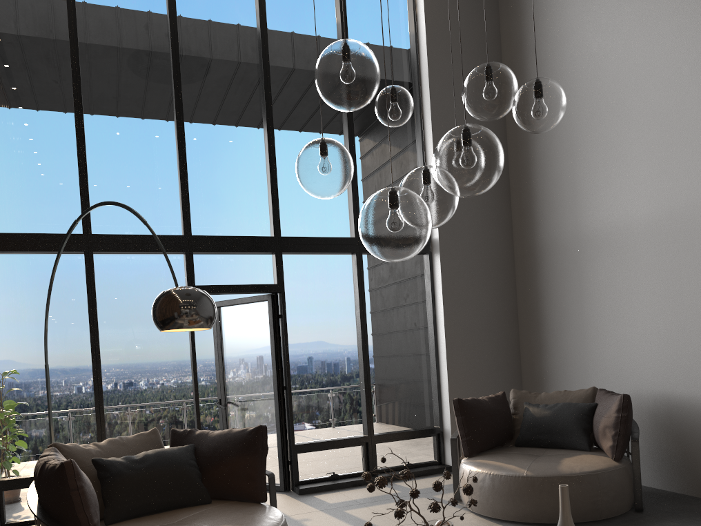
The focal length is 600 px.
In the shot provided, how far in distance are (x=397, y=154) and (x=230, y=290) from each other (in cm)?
240

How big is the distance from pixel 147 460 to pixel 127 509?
327mm

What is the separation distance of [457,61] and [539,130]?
16.4ft

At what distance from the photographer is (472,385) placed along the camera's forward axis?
21.0 feet

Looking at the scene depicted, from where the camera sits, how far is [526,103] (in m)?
2.22

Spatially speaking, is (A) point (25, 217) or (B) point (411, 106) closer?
(B) point (411, 106)

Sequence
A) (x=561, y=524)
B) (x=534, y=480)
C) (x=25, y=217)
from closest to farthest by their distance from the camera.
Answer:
(x=561, y=524) → (x=534, y=480) → (x=25, y=217)

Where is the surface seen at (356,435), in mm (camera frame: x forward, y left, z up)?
(6095, -61, -1787)

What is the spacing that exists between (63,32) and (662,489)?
6.53 m

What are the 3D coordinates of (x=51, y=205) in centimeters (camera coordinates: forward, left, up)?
(542, 261, 49)

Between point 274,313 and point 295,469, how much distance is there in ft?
5.07

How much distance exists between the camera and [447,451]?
6272 mm

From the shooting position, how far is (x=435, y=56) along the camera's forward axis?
6.86 meters

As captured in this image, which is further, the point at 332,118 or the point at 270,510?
the point at 332,118

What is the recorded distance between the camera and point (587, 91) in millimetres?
5942

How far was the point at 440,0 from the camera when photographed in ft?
22.9

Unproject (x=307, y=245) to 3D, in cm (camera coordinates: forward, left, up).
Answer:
(613, 43, 17)

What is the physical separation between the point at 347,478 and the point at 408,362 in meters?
1.40

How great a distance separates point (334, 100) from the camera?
228cm

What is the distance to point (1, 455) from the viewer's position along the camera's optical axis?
4.90m

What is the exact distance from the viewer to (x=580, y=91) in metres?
6.03

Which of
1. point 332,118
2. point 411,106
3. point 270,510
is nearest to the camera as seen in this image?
point 411,106
